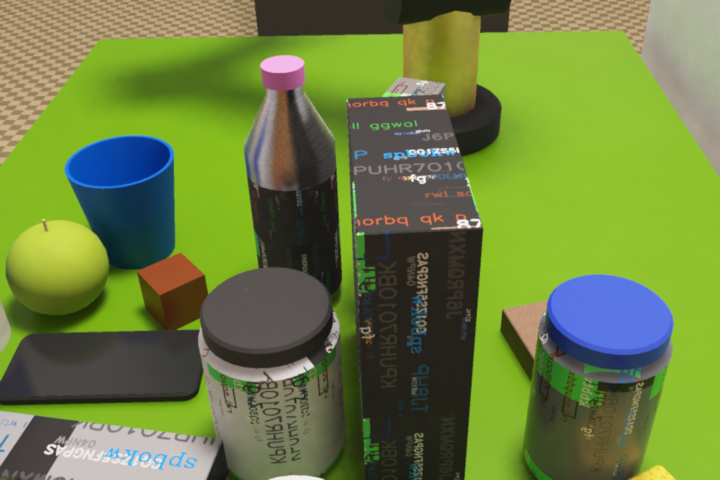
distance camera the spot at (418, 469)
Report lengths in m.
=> 0.490 meters.
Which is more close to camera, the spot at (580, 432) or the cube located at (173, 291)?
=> The spot at (580, 432).
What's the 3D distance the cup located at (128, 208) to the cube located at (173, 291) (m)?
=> 0.089 meters.
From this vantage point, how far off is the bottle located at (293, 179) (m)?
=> 0.565 meters.
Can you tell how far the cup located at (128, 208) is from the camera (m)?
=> 0.653 meters.
